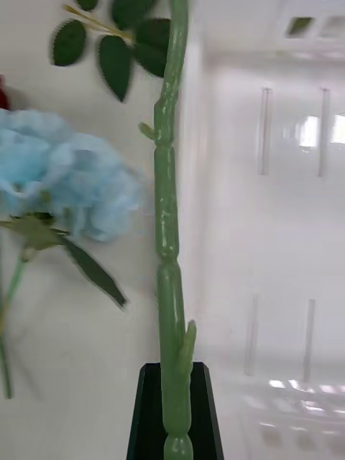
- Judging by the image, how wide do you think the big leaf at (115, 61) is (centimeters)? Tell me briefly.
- Approximately 3.0 cm.
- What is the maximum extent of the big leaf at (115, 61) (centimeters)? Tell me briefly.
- 5.2 cm, roughly.
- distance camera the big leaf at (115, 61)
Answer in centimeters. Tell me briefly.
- Depth: 25.7 cm.
